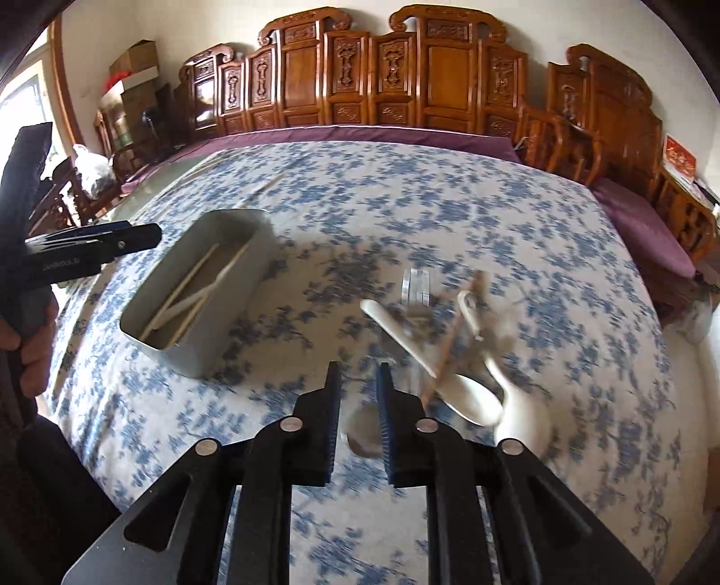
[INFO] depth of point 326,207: 0.404 m.
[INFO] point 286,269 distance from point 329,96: 1.198 m.
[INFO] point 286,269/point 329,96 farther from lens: Point 329,96.
